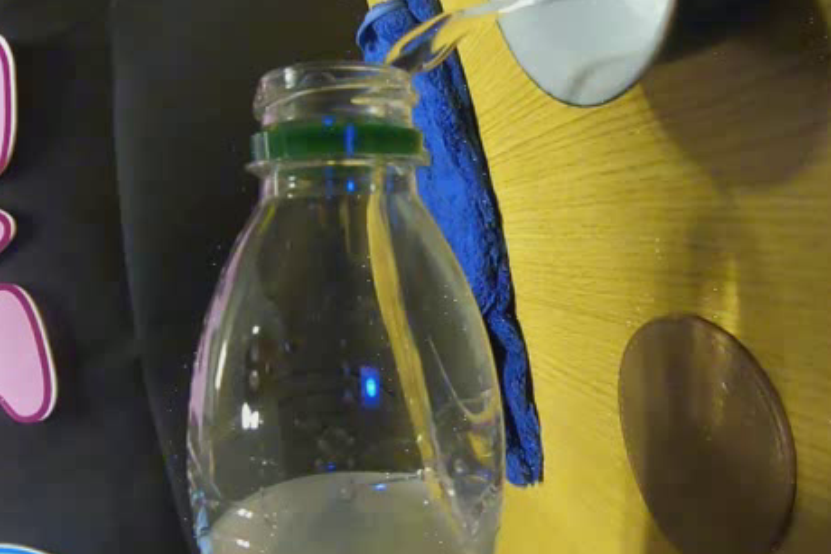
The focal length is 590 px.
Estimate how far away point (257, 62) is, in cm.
45.7
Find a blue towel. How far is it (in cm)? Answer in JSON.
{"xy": [459, 163], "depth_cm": 31.2}
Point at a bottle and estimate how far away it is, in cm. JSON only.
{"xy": [347, 406], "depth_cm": 9.1}
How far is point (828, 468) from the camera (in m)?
0.10
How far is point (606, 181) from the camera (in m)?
0.18
